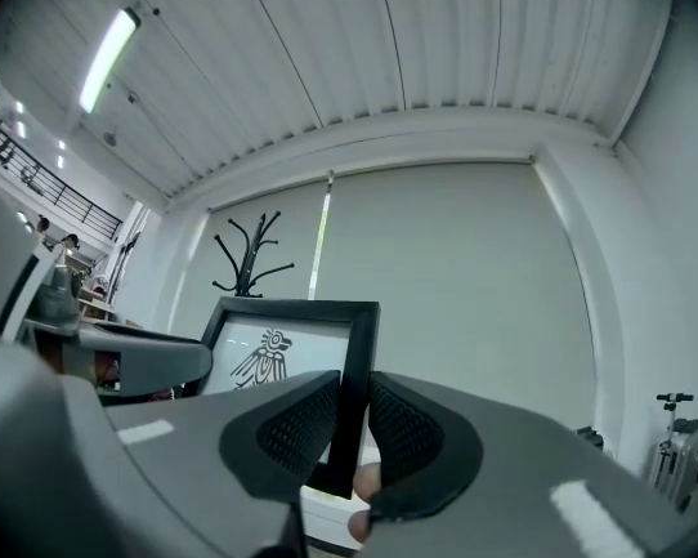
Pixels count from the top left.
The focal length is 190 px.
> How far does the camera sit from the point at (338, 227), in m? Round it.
About 1.36 metres from the camera.
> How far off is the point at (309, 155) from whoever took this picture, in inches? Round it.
I'd estimate 60 inches.
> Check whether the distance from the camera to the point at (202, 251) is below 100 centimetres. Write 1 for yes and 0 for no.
0
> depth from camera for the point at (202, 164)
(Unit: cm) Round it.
180 centimetres.
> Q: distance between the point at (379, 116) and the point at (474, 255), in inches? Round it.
About 51 inches.
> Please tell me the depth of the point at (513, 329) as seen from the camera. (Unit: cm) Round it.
I'd estimate 79 centimetres.
